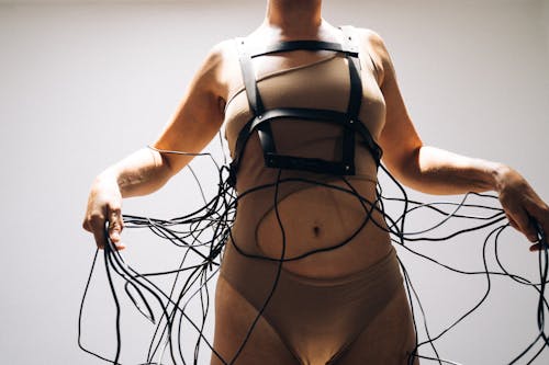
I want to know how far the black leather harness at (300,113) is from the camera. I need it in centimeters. 146.4 centimeters.
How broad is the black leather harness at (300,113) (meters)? Looks like 0.300 meters.
